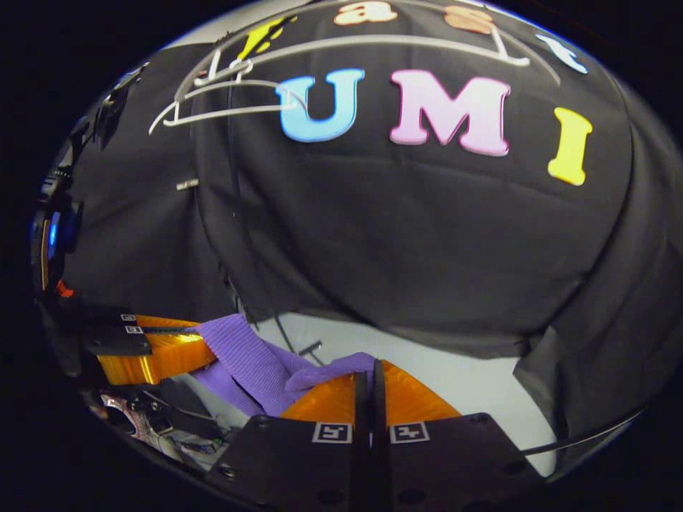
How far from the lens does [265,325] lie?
1.342 meters

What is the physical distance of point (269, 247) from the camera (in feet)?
3.081

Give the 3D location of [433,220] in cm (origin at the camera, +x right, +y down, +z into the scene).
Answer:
(28.2, -12.6, 65.4)

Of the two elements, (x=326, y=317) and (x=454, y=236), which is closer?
(x=454, y=236)

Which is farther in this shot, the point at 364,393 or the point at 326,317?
the point at 326,317

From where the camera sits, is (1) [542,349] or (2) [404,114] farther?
(1) [542,349]

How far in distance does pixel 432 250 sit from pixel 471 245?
5.30 inches

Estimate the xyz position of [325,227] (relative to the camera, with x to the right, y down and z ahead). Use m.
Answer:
(-0.059, -0.117, 0.811)

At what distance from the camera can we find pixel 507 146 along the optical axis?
0.445 meters

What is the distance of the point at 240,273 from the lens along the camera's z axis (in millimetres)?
1116

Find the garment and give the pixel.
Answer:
(253,359)

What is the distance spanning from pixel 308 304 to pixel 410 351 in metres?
0.600

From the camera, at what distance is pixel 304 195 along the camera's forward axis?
766 millimetres

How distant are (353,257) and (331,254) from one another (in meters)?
0.084

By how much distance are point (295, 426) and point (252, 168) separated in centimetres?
84.1

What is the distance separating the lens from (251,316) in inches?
53.16

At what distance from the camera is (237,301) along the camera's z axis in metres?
1.339

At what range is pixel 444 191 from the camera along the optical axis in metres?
0.592
